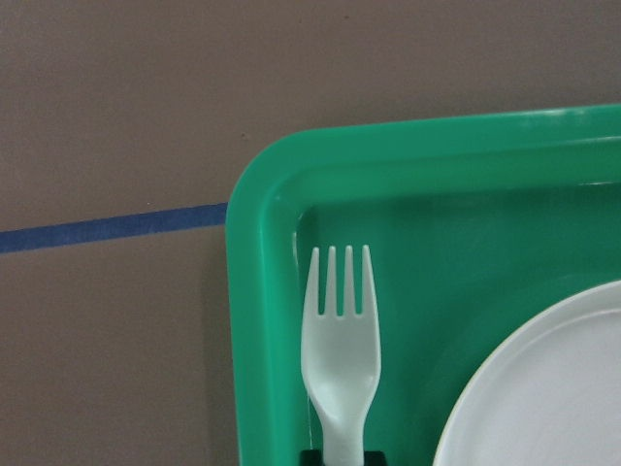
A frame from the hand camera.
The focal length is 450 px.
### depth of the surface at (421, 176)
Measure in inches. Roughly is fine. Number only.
7

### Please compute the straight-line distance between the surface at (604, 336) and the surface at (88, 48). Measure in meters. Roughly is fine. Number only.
0.26

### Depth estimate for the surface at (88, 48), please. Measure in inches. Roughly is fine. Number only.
8

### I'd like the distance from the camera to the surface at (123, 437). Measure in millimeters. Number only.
200

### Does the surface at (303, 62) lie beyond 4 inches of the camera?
yes

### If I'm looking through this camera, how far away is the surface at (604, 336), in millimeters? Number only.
180

